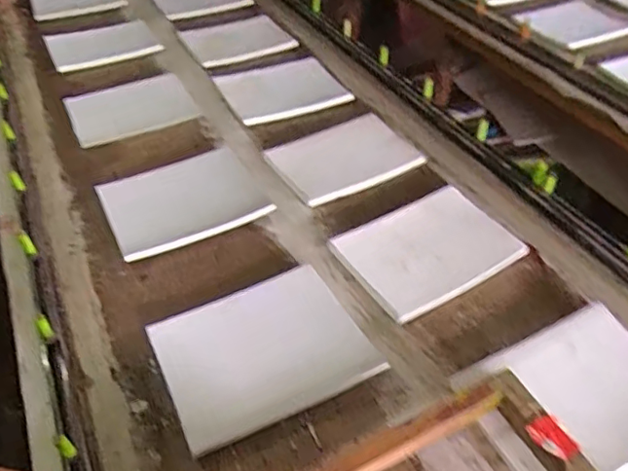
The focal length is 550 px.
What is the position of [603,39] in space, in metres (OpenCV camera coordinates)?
(0.702, -0.476, 1.338)

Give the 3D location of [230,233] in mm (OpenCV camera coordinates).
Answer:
(-141, -4, 933)

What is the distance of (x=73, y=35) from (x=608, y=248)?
4.326 feet

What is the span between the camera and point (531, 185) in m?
0.981

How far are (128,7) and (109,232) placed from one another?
0.824m

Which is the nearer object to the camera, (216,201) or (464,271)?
(464,271)

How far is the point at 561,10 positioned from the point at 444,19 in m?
0.341

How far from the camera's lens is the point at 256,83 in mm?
1294

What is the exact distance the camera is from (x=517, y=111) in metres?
1.666

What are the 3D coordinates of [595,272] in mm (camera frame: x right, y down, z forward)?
(445, 59, 872)

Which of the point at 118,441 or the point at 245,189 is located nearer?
the point at 118,441

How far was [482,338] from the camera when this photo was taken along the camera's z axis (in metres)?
0.801

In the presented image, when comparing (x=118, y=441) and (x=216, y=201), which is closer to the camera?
(x=118, y=441)

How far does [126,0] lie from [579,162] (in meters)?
1.345

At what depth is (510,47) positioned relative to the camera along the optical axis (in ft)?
4.473

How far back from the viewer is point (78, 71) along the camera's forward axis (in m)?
1.288

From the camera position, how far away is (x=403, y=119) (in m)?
1.199

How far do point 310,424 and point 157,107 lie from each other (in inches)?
30.19

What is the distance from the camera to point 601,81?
1202mm

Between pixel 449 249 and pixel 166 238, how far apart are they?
0.465 m

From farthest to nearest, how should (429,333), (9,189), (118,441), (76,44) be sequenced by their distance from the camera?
(76,44) → (9,189) → (429,333) → (118,441)

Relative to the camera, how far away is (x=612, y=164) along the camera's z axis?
1513mm

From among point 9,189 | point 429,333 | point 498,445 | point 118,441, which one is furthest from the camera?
point 9,189
